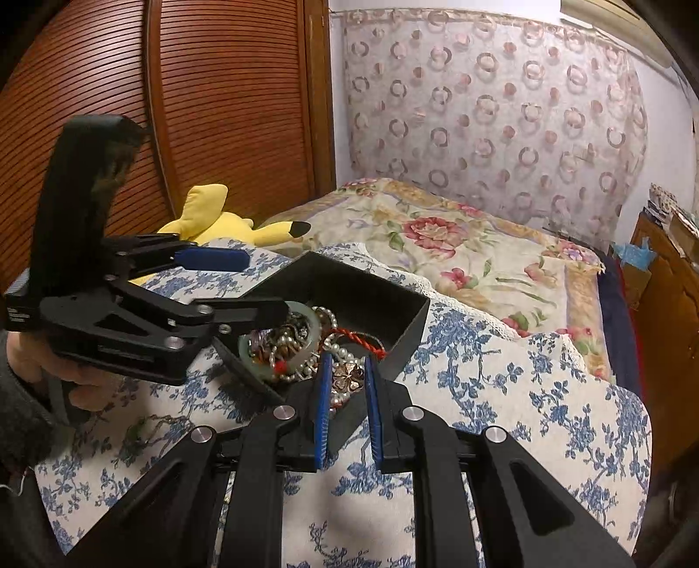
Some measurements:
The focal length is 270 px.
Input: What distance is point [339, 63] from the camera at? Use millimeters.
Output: 1556 millimeters
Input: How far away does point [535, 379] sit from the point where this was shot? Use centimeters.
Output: 19.1 centimeters
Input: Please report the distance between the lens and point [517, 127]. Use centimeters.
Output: 124.7 centimeters
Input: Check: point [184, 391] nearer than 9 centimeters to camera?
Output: nope
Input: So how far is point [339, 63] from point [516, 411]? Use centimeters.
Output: 238.8 centimeters
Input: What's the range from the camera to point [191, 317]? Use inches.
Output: 3.9 inches
